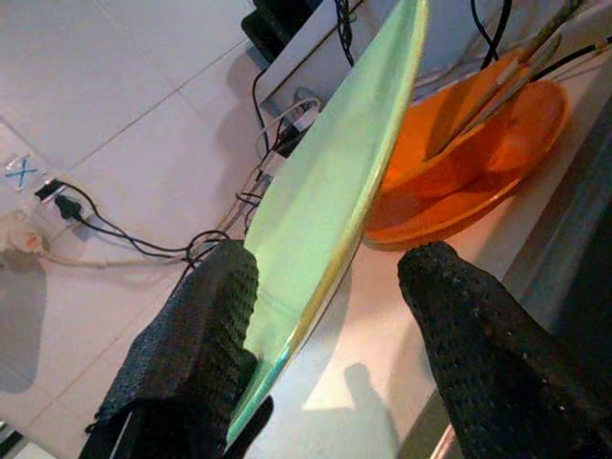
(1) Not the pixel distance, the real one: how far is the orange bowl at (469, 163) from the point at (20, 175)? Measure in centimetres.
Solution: 68.0
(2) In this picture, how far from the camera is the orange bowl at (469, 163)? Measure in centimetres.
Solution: 30.5
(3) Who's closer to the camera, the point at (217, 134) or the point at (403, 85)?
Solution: point at (403, 85)
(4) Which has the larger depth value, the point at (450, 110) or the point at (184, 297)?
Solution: point at (450, 110)
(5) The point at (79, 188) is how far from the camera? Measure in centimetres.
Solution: 66.7
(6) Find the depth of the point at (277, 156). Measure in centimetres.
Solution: 69.8
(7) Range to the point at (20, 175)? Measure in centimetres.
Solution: 62.8
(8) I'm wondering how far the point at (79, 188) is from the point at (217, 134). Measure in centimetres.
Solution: 28.0
